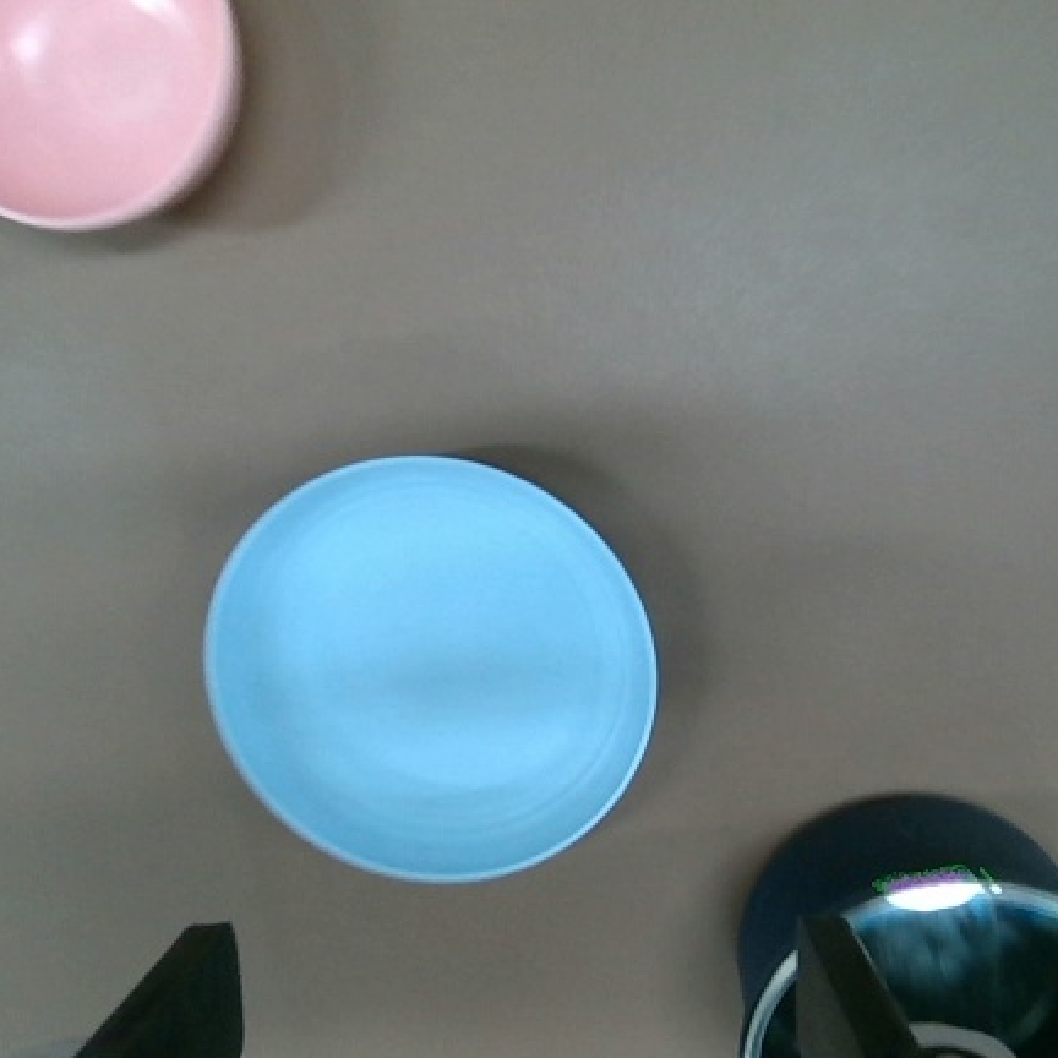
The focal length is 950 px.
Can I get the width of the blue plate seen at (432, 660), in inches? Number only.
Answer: 7.8
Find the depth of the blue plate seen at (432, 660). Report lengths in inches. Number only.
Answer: 17.3
